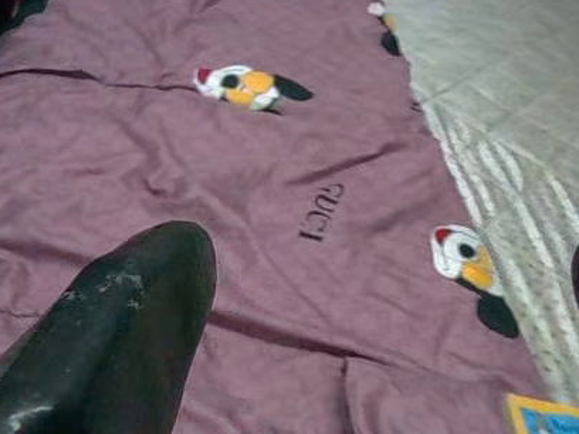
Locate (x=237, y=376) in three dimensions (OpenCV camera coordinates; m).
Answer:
(-0.036, 0.113, 0.415)

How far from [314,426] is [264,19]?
578 millimetres

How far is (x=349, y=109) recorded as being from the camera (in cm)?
68.4

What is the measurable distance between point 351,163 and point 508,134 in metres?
0.299

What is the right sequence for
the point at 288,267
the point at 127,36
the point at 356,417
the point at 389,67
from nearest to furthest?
the point at 356,417
the point at 288,267
the point at 127,36
the point at 389,67

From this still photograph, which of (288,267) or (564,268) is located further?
(564,268)

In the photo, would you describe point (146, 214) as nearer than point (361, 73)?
Yes

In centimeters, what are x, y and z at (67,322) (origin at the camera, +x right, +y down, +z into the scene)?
(-2.5, 1.2, 6.8)

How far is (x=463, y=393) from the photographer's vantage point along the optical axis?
41.5 centimetres

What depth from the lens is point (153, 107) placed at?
0.613 metres

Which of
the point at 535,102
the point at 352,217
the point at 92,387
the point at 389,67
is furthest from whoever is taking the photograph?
the point at 535,102

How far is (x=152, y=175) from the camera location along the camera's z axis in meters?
0.536

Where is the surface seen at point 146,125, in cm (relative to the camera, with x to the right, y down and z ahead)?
(-13.8, -9.0, 58.8)

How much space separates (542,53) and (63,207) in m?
0.873

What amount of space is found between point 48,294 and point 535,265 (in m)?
0.464

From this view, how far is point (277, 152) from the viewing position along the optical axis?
596mm

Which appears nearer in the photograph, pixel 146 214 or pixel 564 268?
pixel 146 214

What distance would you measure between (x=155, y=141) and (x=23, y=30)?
242 mm

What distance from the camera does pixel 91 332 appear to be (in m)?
0.066

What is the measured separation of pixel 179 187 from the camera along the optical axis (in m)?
0.525

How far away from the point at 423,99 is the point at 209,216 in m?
0.414

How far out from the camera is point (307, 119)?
0.650m

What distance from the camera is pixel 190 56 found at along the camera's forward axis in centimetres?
69.6
